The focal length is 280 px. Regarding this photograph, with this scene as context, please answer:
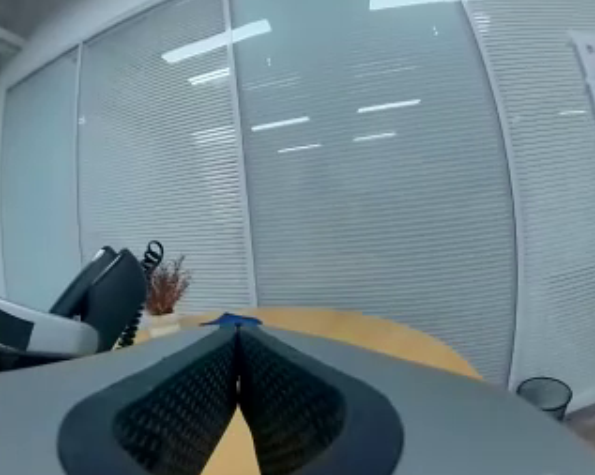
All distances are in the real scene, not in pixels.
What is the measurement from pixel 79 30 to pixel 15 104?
2.780 ft

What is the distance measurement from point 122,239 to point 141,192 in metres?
0.27

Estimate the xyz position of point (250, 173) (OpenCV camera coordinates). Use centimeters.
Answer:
(-19.1, -26.3, 113.6)

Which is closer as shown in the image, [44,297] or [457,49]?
[457,49]

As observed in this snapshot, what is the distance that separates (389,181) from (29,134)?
2.28 metres

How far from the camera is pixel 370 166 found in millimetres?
1061

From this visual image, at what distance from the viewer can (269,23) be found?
104.5 cm

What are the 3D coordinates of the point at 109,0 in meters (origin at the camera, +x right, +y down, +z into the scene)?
(-1.136, -1.469, 1.138)

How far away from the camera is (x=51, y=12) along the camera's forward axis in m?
1.22

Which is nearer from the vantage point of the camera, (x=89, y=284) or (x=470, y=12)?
(x=89, y=284)

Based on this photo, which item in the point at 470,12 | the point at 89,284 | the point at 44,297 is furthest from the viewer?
the point at 44,297

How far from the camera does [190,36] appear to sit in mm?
1102

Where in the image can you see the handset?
(102, 291)

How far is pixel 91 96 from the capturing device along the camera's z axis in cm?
122.7

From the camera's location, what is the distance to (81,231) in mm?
1322

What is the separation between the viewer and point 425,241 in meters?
1.06

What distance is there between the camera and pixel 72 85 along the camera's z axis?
1246 mm

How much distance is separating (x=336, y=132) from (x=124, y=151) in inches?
41.32
